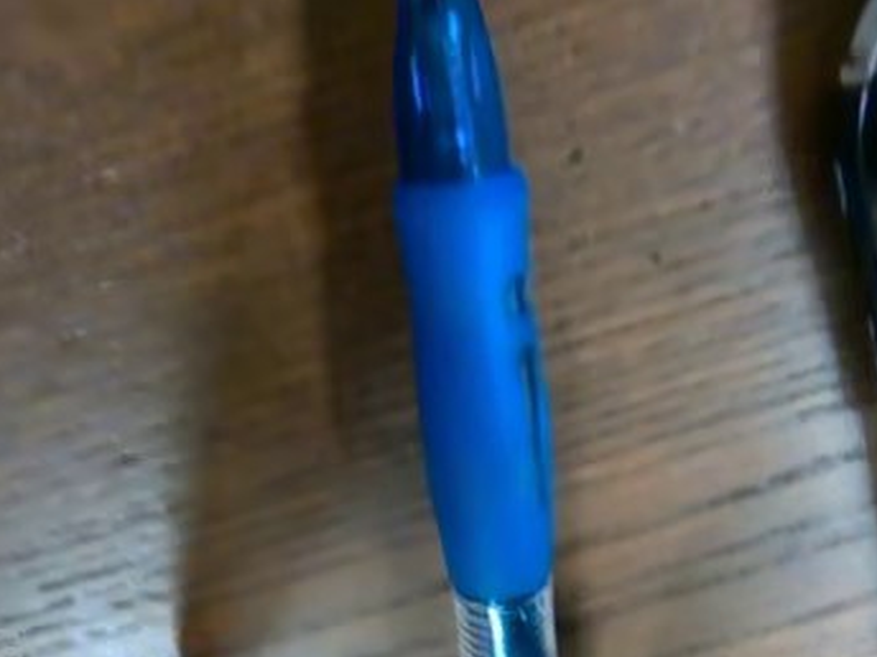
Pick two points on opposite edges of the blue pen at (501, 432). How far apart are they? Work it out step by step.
Actual size: about 1.2 cm
Edges: (420, 442), (550, 427)
Size in the image = sqrt((550 - 420)^2 + (442 - 427)^2) = 131 px
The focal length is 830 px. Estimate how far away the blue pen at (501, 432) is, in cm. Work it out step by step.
Depth = focal length * actual size / size in the image = 830 * 1.2 / 131 = 7.6 cm
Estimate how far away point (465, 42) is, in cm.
6.4
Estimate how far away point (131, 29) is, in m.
0.067
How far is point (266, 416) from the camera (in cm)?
8.4
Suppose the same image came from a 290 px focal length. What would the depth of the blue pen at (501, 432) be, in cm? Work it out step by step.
Depth = focal length * actual size / size in the image = 290 * 1.2 / 131 = 2.7 cm
